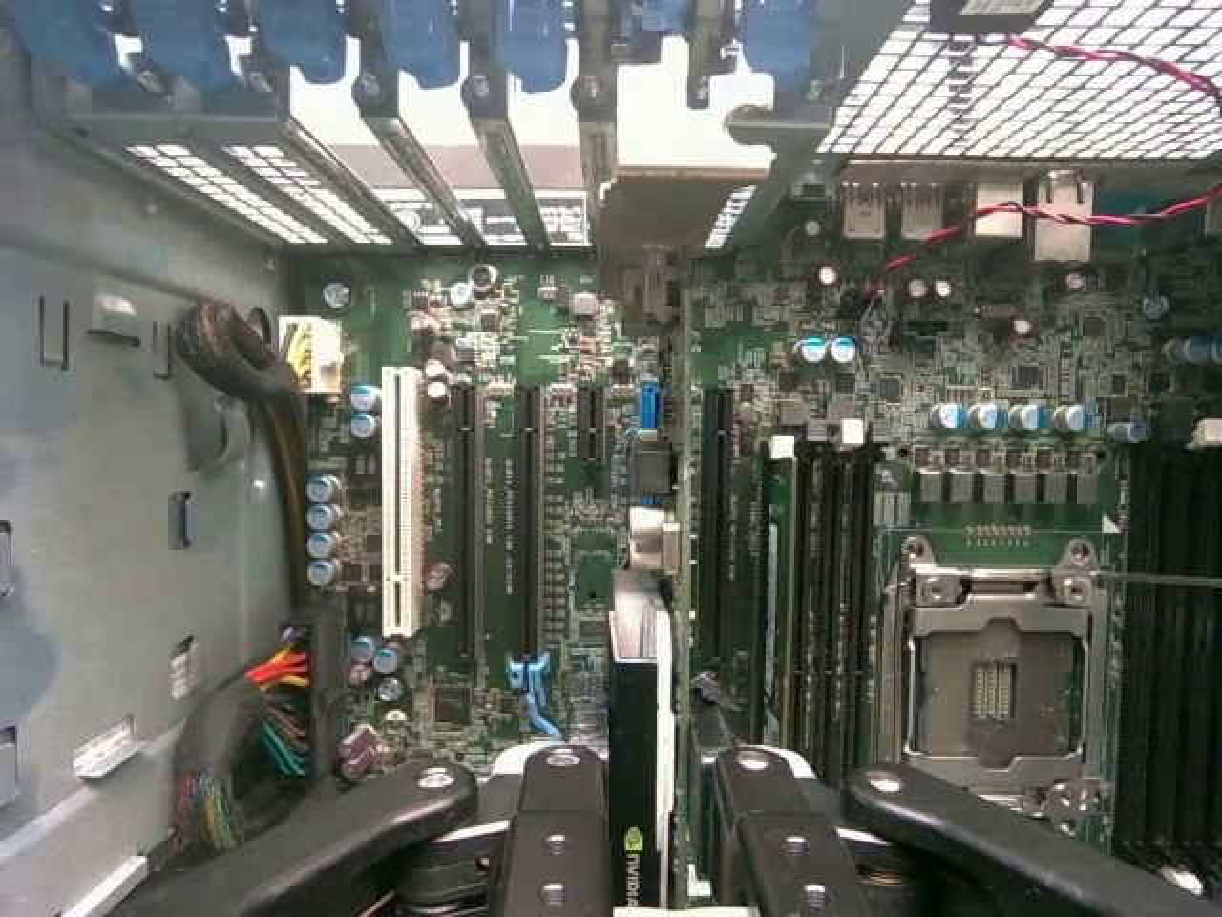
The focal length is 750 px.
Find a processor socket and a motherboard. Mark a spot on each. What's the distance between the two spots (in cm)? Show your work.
Processor socket: pixel (993, 667), depth: about 25.0 cm
Motherboard: pixel (573, 306), depth: about 24.8 cm
Difference in the image plane: about 18.5 cm
Depth difference = 25.0 - 24.8 = 0.2 cm
Total distance = sqrt(difference in the image plane^2 + depth difference^2) = sqrt(18.5^2 + 0.2^2) = 18.5 cm
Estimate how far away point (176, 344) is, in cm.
18.6
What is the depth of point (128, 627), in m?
0.172
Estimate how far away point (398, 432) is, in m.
0.238
